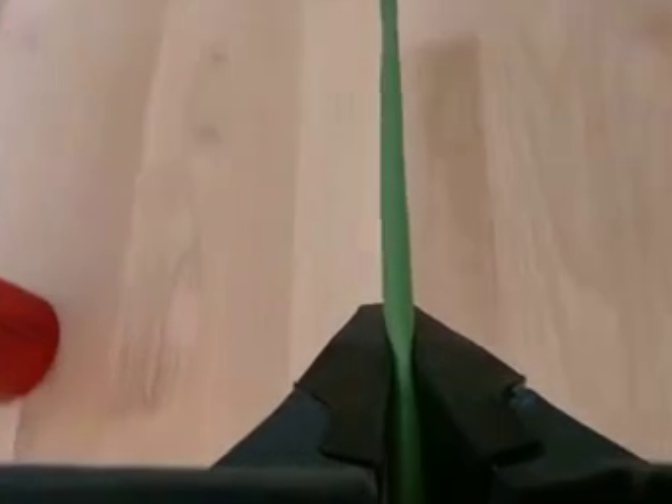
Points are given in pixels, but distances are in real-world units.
Q1. Could you work out the distance between point (238, 366) and point (8, 252)? Answer in a sentence.
A1. It's about 16.4 cm.

Q2. Does the camera see point (489, 307) at a greater distance than point (8, 252)?
A2. No

Q3. Which is the more distant of point (305, 8) and point (238, 366)? Tell me briefly.
A3. point (305, 8)

Q4. Point (190, 376): more than 20 cm from the lens or not?
A4. Yes

Q5. What depth would a depth sensor at the camera report for point (194, 441)? Tell me briefly.
A5. About 28.7 cm from the camera.

Q6. how far is point (190, 376) from point (489, 307) in real life
Tell me briefly.
A6. Around 14.0 cm, point to point.

Q7. Depth of point (558, 82) from the viewer? Tell me briefly.
A7. Roughly 30.5 cm from the viewpoint.

